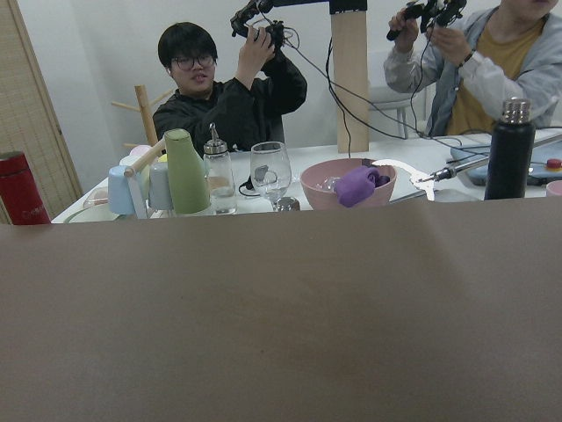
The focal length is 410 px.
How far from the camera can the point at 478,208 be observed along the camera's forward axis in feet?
2.079

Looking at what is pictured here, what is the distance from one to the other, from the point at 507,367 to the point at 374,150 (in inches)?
37.12

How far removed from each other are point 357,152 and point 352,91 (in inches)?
7.16

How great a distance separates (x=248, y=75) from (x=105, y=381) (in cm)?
100.5

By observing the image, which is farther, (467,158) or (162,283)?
(467,158)

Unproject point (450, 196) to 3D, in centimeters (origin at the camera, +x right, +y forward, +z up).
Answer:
(34.3, 83.2, 3.4)

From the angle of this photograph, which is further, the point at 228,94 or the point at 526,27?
the point at 526,27

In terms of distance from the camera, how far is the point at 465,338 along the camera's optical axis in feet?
1.326

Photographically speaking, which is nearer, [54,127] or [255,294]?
[255,294]

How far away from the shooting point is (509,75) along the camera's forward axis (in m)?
1.378

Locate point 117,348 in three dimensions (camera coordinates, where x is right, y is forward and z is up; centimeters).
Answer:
(-17.8, 44.3, -14.7)

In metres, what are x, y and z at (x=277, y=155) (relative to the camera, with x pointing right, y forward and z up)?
(-0.008, 0.727, 0.104)

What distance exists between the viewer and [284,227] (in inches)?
25.53

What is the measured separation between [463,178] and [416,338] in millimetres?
670

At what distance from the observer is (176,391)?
38.4cm

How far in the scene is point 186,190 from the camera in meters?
0.754

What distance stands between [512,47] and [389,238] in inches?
46.03

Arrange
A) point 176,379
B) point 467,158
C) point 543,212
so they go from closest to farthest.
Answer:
1. point 176,379
2. point 543,212
3. point 467,158

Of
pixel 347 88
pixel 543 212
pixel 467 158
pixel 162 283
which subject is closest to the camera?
pixel 162 283

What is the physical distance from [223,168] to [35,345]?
522mm

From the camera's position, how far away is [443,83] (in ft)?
5.236

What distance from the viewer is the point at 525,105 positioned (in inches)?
28.50

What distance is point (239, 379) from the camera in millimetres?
388
